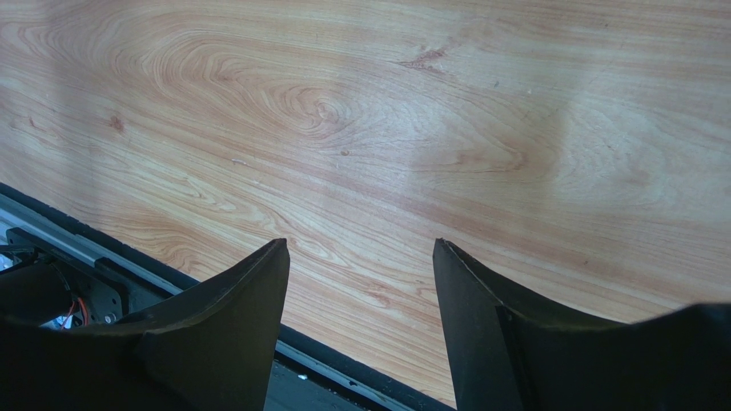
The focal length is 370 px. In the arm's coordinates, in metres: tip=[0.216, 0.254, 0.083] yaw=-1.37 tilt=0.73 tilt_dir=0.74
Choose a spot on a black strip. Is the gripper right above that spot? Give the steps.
Black strip: pixel (336, 360)
Going straight down, the gripper lands at: (412, 204)
Error right in the picture ≈ -0.059 m
Error up in the picture ≈ -0.130 m
Picture right, in the arm's axes = (cos(yaw), sin(yaw)) = (cos(-1.37), sin(-1.37)) = (0.199, -0.980)
Picture up, in the arm's axes = (-sin(yaw), cos(yaw)) = (0.980, 0.199)
Move = error right · picture right + error up · picture up = -0.059 · (0.199, -0.980) + (-0.130) · (0.980, 0.199) = (-0.139, 0.032) m
Goal = tip + move = (0.216, 0.254) + (-0.139, 0.032) = (0.077, 0.286) m
Length of the move = √((-0.139)² + 0.032²) = 0.143 m
Lined up (within 0.02 m)? 0.143 ≥ 0.02, so no
